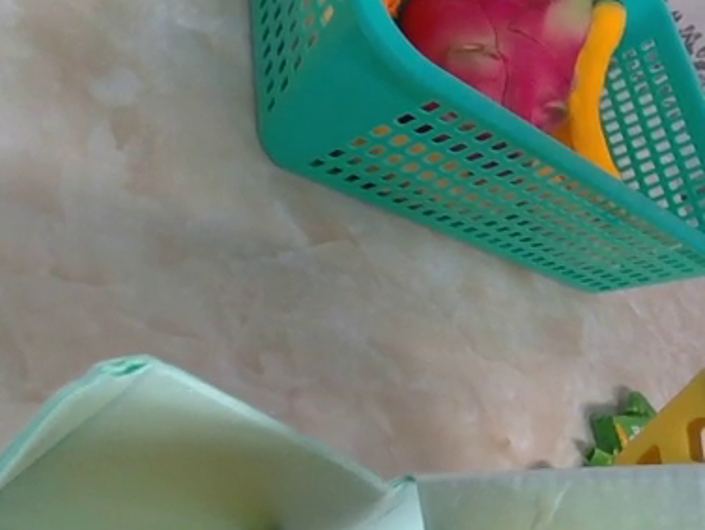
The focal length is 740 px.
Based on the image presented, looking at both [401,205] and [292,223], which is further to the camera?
[401,205]

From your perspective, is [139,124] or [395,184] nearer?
[139,124]

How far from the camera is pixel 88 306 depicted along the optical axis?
245mm

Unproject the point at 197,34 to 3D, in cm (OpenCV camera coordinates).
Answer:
(-7.2, -10.6, 34.4)

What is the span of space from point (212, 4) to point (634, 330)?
1.200ft

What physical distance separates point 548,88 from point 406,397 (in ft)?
0.553

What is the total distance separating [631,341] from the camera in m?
0.523

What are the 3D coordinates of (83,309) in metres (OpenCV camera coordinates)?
(-0.090, 0.015, 0.244)

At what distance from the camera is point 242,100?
0.346 meters

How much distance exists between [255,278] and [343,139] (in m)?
0.068

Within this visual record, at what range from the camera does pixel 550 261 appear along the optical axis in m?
0.435

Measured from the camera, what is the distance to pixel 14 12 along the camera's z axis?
278mm

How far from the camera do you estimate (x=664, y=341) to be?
56.3 cm

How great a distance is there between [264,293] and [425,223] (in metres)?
0.119

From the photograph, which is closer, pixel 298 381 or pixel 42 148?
pixel 42 148

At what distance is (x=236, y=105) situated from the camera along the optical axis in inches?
13.42

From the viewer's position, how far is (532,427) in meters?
0.393

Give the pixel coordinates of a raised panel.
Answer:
[135,489]
